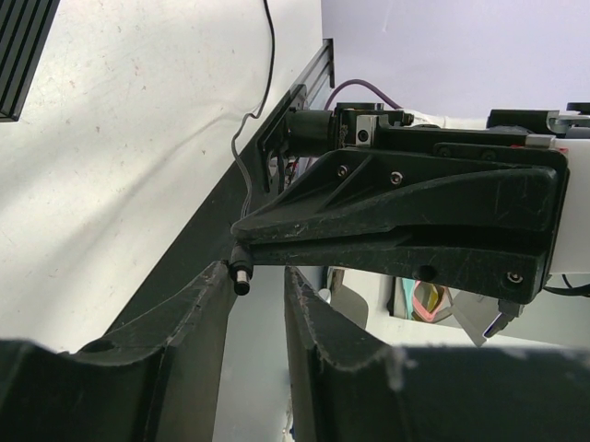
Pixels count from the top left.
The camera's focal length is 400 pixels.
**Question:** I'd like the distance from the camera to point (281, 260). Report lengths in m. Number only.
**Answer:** 0.164

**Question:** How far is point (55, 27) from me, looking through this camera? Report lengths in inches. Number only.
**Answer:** 7.1

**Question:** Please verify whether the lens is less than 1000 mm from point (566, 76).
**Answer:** Yep

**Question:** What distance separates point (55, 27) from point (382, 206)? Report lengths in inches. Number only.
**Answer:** 6.8

